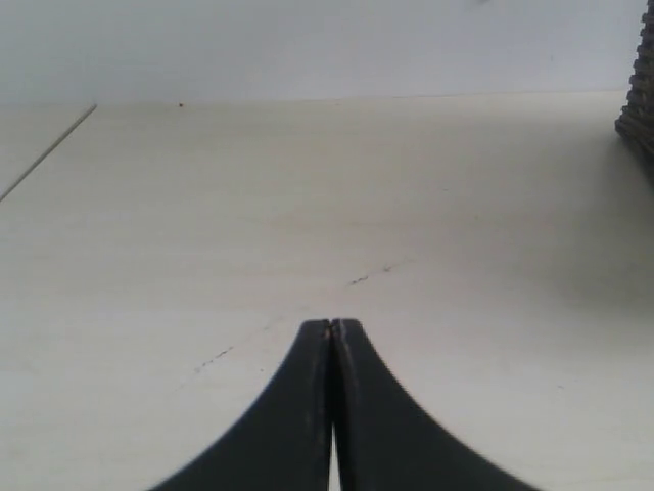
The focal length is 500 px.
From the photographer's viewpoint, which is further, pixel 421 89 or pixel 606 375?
pixel 421 89

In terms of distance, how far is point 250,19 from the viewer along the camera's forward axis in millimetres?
582

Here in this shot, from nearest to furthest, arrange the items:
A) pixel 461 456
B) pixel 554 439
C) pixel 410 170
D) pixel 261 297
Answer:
pixel 461 456 → pixel 554 439 → pixel 261 297 → pixel 410 170

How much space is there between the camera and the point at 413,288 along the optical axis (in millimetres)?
355

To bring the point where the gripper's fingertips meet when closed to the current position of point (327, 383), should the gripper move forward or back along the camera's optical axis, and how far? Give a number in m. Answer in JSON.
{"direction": "back", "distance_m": 0.028}

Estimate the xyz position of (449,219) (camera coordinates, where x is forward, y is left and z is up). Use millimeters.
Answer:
(420, -104, 3)

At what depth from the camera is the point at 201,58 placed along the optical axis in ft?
2.002

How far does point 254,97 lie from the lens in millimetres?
639

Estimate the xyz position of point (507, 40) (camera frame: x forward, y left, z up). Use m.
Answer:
(0.597, -0.214, 0.214)

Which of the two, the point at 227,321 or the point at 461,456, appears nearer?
the point at 461,456

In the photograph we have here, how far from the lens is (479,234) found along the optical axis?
0.402 m

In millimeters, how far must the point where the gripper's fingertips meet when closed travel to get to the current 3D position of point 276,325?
221

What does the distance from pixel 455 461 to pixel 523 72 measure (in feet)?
2.086

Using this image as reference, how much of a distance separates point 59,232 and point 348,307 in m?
0.255

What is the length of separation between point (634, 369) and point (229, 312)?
0.248 meters

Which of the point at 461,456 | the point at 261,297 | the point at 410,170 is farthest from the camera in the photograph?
the point at 410,170

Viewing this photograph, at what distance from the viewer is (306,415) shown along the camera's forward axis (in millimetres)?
77

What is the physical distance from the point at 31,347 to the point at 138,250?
104mm

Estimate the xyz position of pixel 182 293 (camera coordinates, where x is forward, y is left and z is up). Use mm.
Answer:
(359, 102, -50)

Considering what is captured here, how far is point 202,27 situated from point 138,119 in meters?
0.132

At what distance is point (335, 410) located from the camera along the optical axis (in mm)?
98

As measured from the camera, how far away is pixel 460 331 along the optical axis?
325 mm

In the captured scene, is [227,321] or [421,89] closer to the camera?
[227,321]

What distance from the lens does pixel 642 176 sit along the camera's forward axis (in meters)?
0.462

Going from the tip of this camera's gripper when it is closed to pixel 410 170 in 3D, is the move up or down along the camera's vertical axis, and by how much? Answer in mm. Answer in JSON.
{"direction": "up", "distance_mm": 83}

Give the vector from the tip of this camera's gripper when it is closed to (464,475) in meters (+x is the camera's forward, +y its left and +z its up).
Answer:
(-0.060, -0.015, 0.002)

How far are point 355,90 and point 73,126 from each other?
33.9cm
